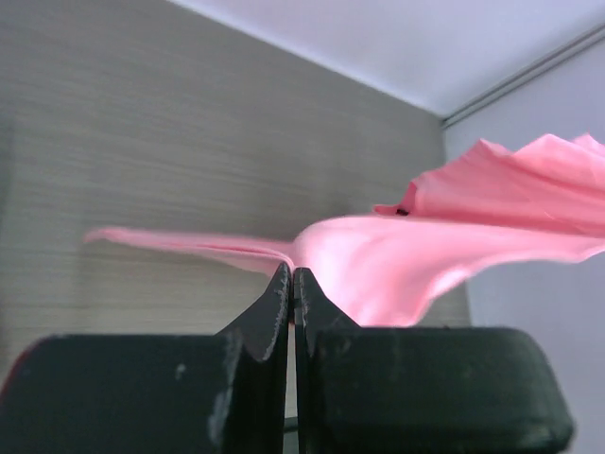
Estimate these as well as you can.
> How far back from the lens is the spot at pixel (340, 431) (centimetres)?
approximately 3.1 cm
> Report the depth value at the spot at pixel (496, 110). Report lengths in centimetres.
approximately 94.0 cm
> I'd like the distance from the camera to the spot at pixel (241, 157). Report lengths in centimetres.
approximately 64.9 cm
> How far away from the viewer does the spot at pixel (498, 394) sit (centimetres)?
approximately 3.0 cm
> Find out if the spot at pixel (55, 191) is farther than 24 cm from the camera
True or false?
true
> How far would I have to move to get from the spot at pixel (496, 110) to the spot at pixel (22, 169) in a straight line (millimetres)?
approximately 1001 mm
